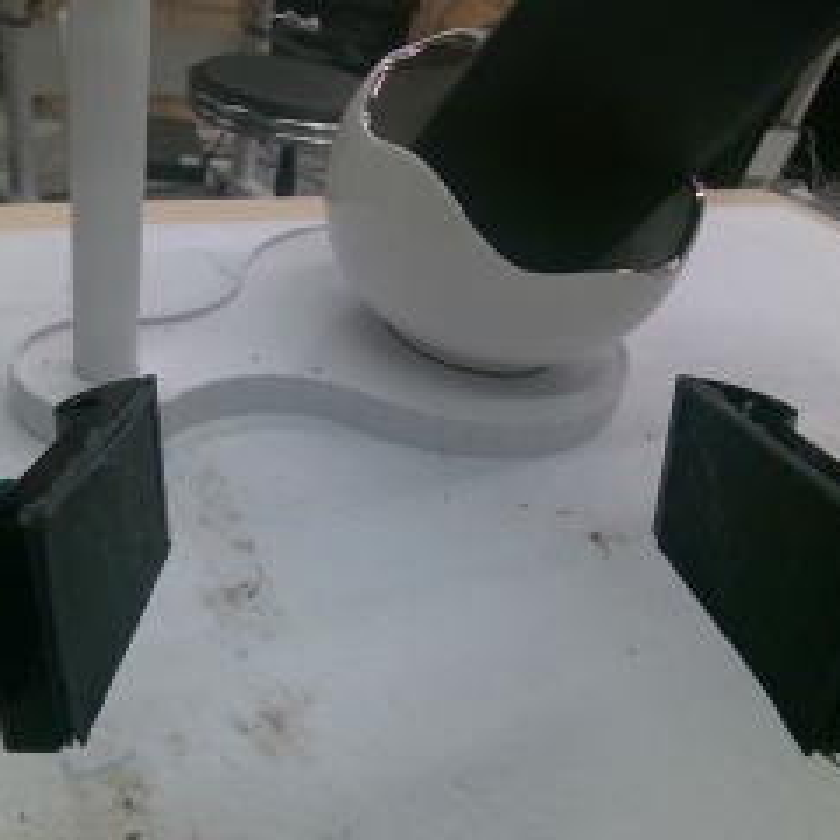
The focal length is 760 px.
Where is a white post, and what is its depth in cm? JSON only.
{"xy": [96, 285], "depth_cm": 22.6}
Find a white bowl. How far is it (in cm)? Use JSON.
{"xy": [502, 320], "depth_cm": 25.3}
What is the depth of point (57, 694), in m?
0.074
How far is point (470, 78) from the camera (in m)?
0.231
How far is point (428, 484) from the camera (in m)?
0.254
